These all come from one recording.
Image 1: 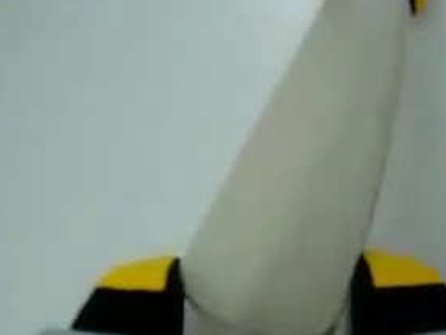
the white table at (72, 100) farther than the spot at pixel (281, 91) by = 2.0 in
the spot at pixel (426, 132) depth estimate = 6.1 in
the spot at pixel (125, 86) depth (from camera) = 8.0 in
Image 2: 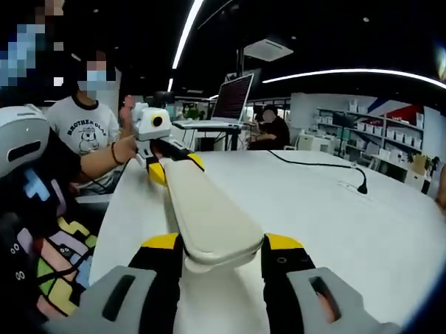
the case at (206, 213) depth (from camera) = 4.9 in
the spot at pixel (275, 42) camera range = 82.6 in
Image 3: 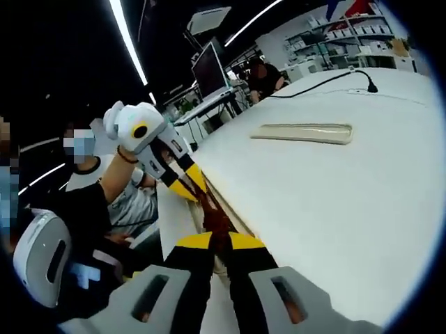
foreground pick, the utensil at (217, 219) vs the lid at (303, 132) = the utensil
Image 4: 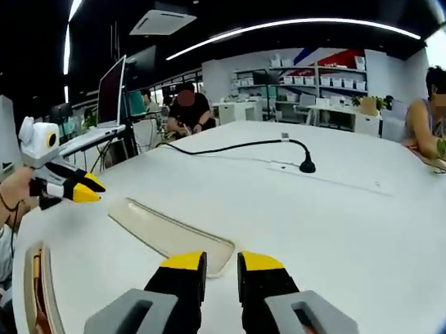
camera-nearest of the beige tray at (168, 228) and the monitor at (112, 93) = the beige tray
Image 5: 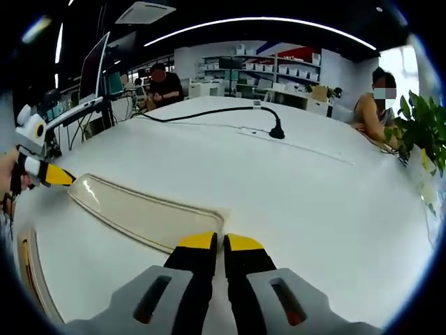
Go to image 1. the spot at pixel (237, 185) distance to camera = 4.8 in
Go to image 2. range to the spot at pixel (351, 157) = 130.6 in
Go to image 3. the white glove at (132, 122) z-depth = 6.5 in
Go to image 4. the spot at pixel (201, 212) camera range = 9.7 in
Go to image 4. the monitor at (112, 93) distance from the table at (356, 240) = 28.4 in
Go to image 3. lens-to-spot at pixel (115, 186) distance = 12.7 in
